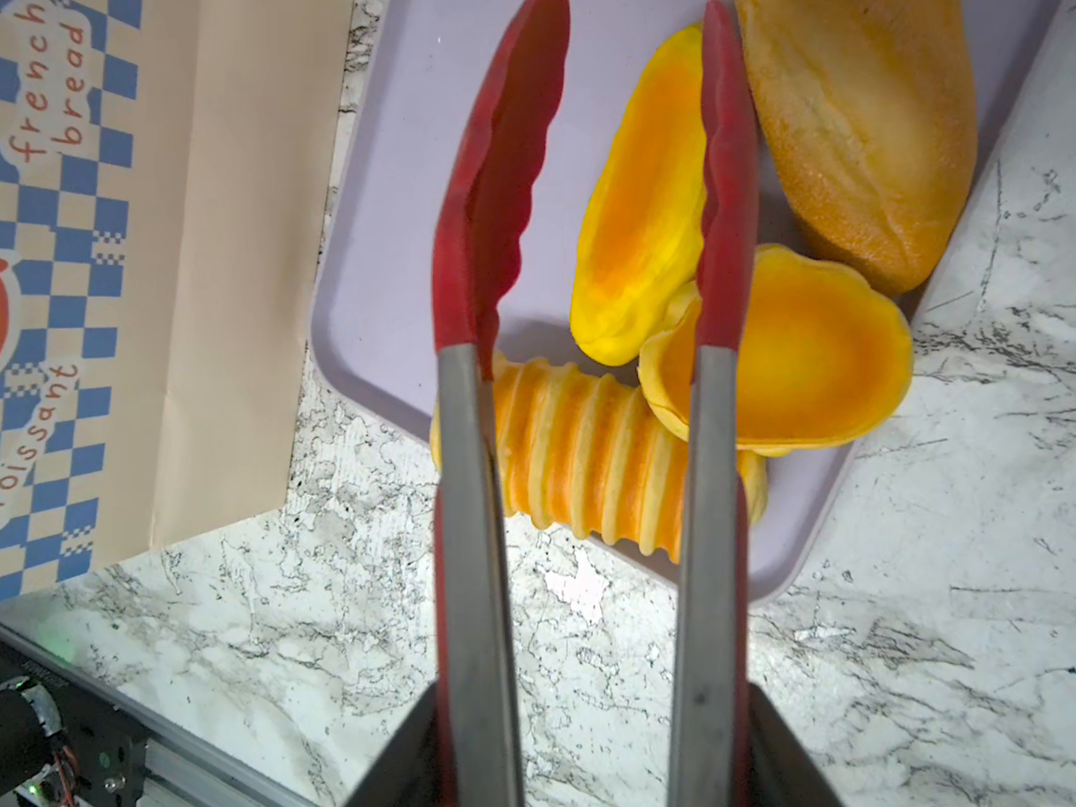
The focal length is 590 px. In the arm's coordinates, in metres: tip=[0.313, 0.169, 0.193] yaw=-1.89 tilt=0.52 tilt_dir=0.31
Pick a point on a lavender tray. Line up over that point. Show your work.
Lavender tray: at (415, 145)
Spot straight below the gripper: (589, 717)
Gap right in the picture ≈ -0.150 m
Gap up in the picture ≈ 0.147 m
Picture right, in the arm's axes = (cos(yaw), sin(yaw)) = (cos(-1.89), sin(-1.89)) = (-0.314, -0.949)
Picture up, in the arm's axes = (-sin(yaw), cos(yaw)) = (0.949, -0.314)
Move = gap right × picture right + gap up × picture up = -0.150 × (-0.314, -0.949) + 0.147 × (0.949, -0.314) = (0.187, 0.096) m
Goal = tip + move = (0.313, 0.169) + (0.187, 0.096) = (0.500, 0.265) m
Distance to move = √(0.187² + 0.096²) = 0.210 m
Already lined up (within 0.02 m)? 0.210 ≥ 0.02, so no
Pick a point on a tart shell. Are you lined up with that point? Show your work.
Tart shell: at (808, 348)
Spot straight below the gripper: (589, 717)
Gap right in the picture ≈ 0.035 m
Gap up in the picture ≈ 0.053 m
Picture right, in the arm's axes = (cos(yaw), sin(yaw)) = (cos(-1.89), sin(-1.89)) = (-0.314, -0.949)
Picture up, in the arm's axes = (-sin(yaw), cos(yaw)) = (0.949, -0.314)
Move = gap right × picture right + gap up × picture up = 0.035 × (-0.314, -0.949) + 0.053 × (0.949, -0.314) = (0.039, -0.050) m
Goal = tip + move = (0.313, 0.169) + (0.039, -0.050) = (0.352, 0.119) m
Distance to move = √(0.039² + (-0.050)²) = 0.063 m
Lined up (within 0.02 m)? 0.063 ≥ 0.02, so no
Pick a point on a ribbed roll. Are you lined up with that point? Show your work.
Ribbed roll: at (579, 458)
Spot straight below the gripper: (589, 717)
Gap right in the picture ≈ -0.050 m
Gap up in the picture ≈ 0.013 m
Picture right, in the arm's axes = (cos(yaw), sin(yaw)) = (cos(-1.89), sin(-1.89)) = (-0.314, -0.949)
Picture up, in the arm's axes = (-sin(yaw), cos(yaw)) = (0.949, -0.314)
Move = gap right × picture right + gap up × picture up = -0.050 × (-0.314, -0.949) + 0.013 × (0.949, -0.314) = (0.028, 0.043) m
Goal = tip + move = (0.313, 0.169) + (0.028, 0.043) = (0.341, 0.212) m
Distance to move = √(0.028² + 0.043²) = 0.051 m
Lined up (within 0.02 m)? 0.051 ≥ 0.02, so no
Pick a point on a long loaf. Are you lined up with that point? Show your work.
Long loaf: at (857, 79)
Spot straight below the gripper: (589, 717)
Gap right in the picture ≈ 0.049 m
Gap up in the picture ≈ 0.133 m
Picture right, in the arm's axes = (cos(yaw), sin(yaw)) = (cos(-1.89), sin(-1.89)) = (-0.314, -0.949)
Picture up, in the arm's axes = (-sin(yaw), cos(yaw)) = (0.949, -0.314)
Move = gap right × picture right + gap up × picture up = 0.049 × (-0.314, -0.949) + 0.133 × (0.949, -0.314) = (0.111, -0.088) m
Goal = tip + move = (0.313, 0.169) + (0.111, -0.088) = (0.424, 0.081) m
Distance to move = √(0.111² + (-0.088)²) = 0.142 m
Lined up (within 0.02 m)? 0.142 ≥ 0.02, so no
